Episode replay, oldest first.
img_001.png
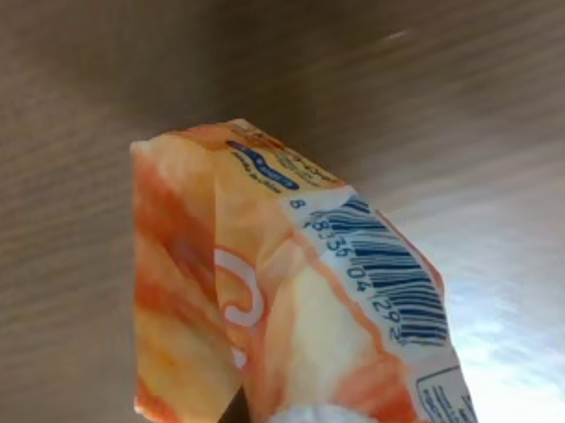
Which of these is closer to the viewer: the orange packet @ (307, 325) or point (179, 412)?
orange packet @ (307, 325)
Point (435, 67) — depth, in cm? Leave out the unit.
14.8
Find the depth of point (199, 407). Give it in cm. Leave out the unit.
11.1
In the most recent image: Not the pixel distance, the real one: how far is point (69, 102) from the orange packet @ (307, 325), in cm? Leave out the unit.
11.8
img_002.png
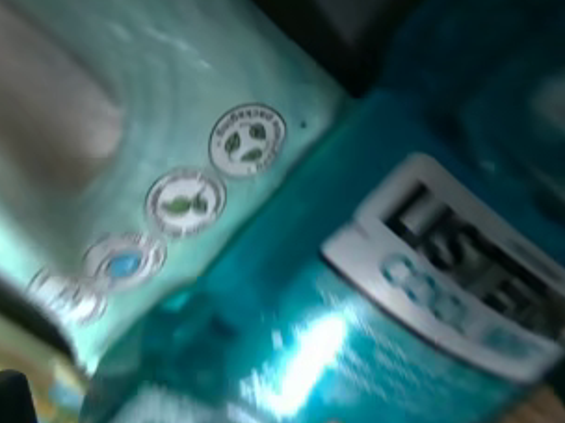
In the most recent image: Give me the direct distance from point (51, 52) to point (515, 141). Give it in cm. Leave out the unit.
8.7
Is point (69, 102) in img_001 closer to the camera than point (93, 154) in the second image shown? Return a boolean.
false
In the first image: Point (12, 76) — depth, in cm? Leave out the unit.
16.4
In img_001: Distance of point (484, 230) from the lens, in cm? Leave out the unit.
15.7
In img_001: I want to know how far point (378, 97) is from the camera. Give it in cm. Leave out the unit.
15.2
